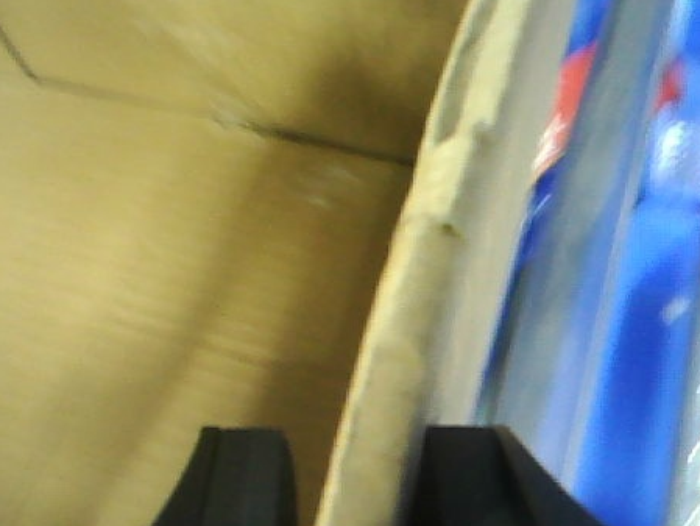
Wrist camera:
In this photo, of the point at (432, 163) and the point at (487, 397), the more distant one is the point at (487, 397).
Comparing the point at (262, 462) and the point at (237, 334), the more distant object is the point at (237, 334).
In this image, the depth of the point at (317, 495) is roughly 11 inches.
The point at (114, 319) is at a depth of 13 inches.
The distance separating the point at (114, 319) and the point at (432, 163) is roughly 10 inches.
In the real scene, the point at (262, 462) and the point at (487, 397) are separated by 10 inches, point to point.
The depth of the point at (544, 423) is 13 inches.
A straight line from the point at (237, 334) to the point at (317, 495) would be 3 inches long.
